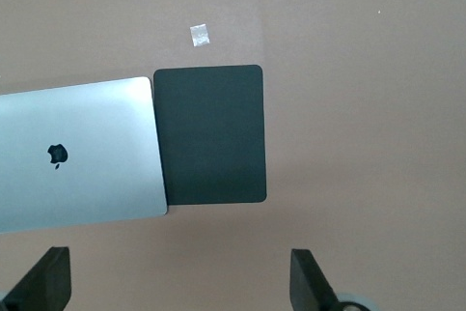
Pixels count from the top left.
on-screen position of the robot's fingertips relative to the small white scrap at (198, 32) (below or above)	below
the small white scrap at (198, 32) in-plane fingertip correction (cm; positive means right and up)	(+0, +15)
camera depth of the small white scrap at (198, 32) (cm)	55
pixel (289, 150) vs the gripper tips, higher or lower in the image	higher
